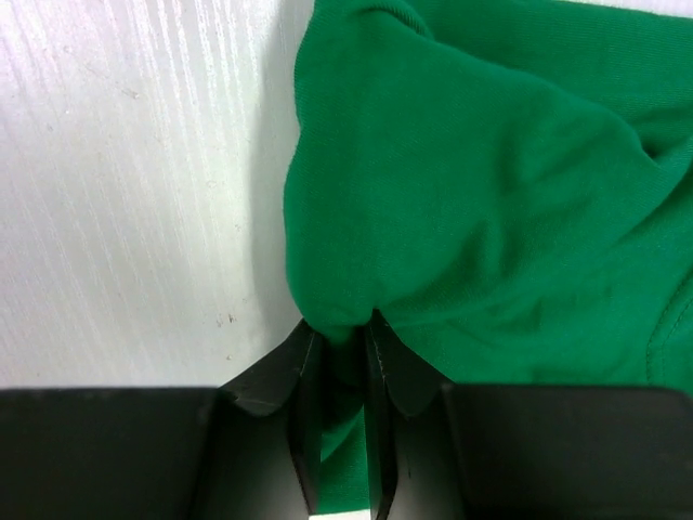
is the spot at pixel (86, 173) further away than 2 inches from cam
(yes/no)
yes
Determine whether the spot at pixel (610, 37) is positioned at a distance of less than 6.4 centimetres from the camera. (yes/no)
no
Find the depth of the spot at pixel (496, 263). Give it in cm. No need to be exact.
15 centimetres
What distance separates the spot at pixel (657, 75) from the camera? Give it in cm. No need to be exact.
15 centimetres
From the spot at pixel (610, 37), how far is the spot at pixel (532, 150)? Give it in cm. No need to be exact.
4 centimetres
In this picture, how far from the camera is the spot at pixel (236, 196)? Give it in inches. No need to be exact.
5 inches
